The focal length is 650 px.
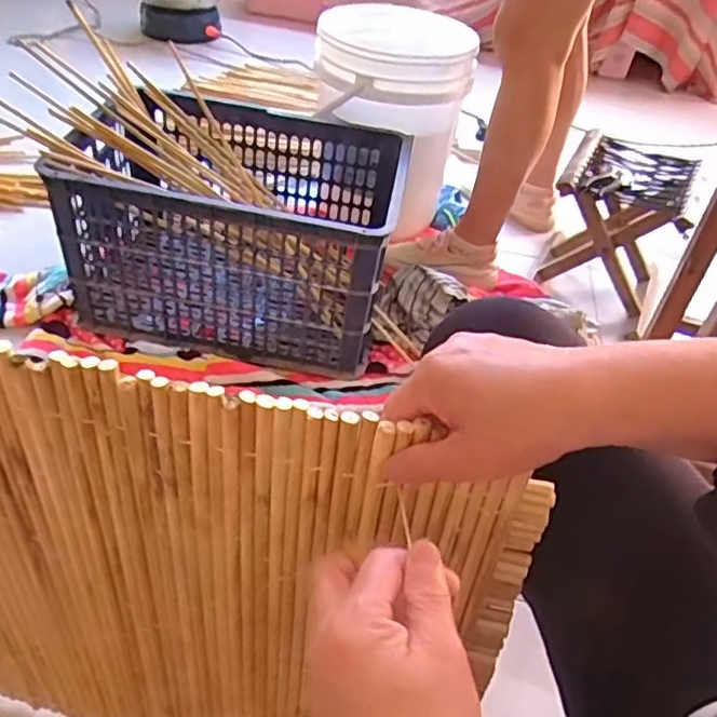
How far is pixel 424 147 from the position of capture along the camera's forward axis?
127.5cm

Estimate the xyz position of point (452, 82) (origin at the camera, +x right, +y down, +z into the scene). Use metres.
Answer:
(0.162, -0.472, 1.115)

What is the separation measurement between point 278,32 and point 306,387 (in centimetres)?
147.6

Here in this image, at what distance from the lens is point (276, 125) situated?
3.547ft

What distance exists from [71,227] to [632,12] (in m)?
1.861

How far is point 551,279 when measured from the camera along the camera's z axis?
127.5 cm

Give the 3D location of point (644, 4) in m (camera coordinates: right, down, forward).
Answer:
(0.864, -1.070, 1.970)

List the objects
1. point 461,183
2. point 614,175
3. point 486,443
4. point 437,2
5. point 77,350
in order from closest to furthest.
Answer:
point 486,443 < point 77,350 < point 614,175 < point 461,183 < point 437,2

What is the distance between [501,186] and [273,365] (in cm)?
53.5

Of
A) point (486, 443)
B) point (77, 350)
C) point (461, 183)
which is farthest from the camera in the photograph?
point (461, 183)

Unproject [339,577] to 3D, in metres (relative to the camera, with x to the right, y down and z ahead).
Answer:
(-0.009, 0.108, 0.322)

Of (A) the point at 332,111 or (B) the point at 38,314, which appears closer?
(B) the point at 38,314

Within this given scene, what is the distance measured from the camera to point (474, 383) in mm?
309

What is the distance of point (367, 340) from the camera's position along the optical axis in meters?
1.091

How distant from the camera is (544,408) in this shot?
0.973ft

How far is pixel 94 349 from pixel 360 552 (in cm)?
76.4

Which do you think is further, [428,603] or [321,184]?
[321,184]

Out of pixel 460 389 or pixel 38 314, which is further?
pixel 38 314

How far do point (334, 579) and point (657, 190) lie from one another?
1.041m

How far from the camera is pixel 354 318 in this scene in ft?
3.205

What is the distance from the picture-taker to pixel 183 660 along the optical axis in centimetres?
53.1

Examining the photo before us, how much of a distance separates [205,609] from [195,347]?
607 mm

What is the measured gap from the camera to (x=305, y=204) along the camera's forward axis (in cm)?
120.4
